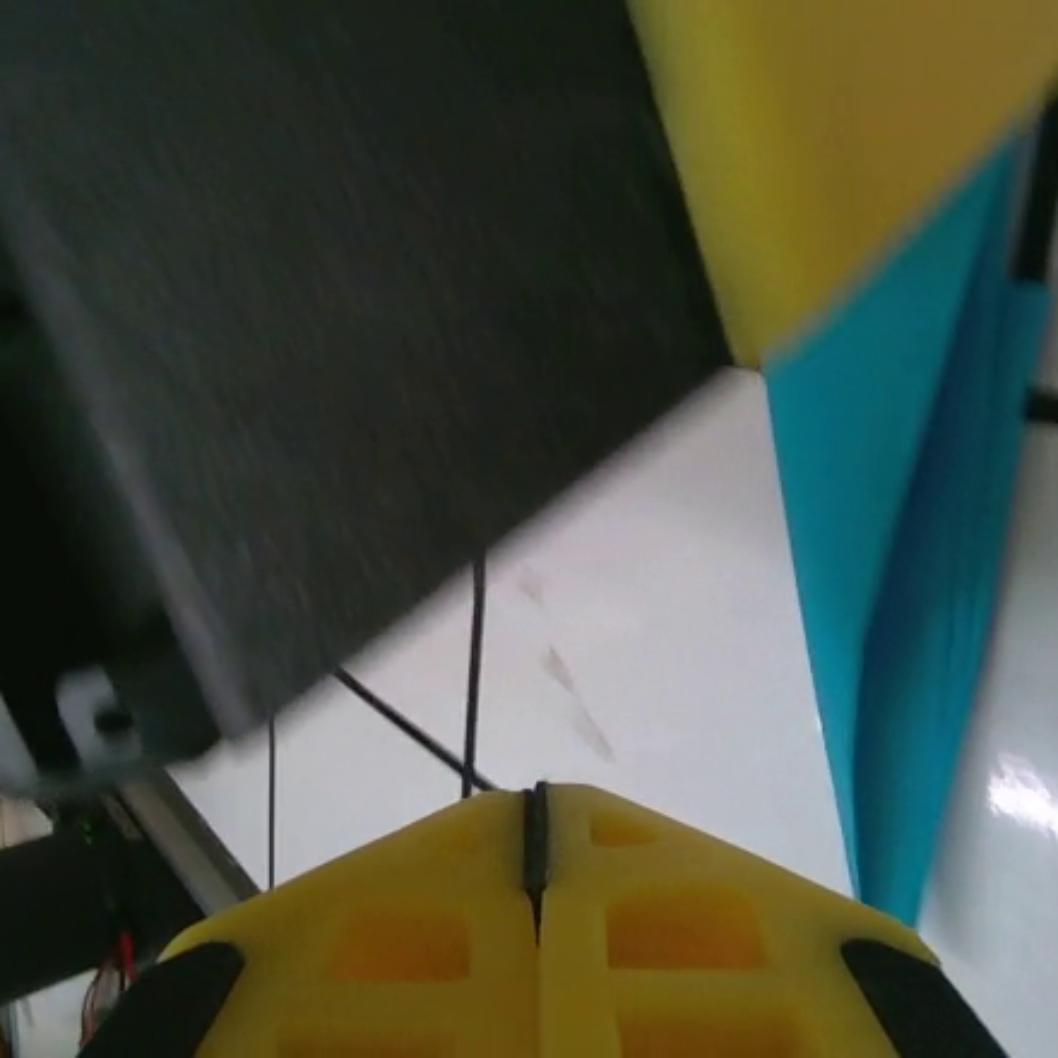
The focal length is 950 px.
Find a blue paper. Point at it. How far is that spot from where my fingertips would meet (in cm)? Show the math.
Where the fingertips would meet: pixel (537, 841), depth: about 9.3 cm
Blue paper: pixel (898, 402), depth: about 12.1 cm
Forward = object depth - fingertip depth = 12.1 - 9.3 = 2.8 cm
Right of the fingertips: about 4.7 cm
Down from the fingertips: about -4.6 cm
Total distance = sqrt(forward^2 + right^2 + down^2) = sqrt(2.8^2 + 4.7^2 + (-4.6)^2) = 7.1 cm
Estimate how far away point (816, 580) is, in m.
0.13
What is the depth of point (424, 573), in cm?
4.9
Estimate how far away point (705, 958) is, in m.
0.07
